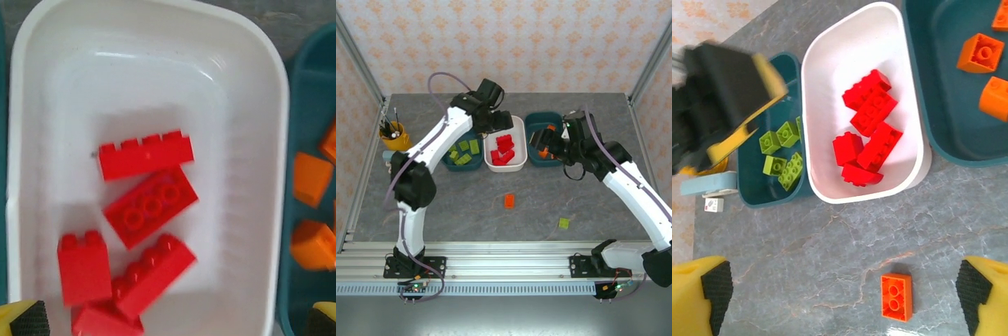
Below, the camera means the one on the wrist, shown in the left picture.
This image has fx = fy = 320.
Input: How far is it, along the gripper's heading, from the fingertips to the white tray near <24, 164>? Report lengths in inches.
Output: 3.7 inches
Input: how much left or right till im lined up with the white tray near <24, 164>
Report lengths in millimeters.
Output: Left: 83 millimeters
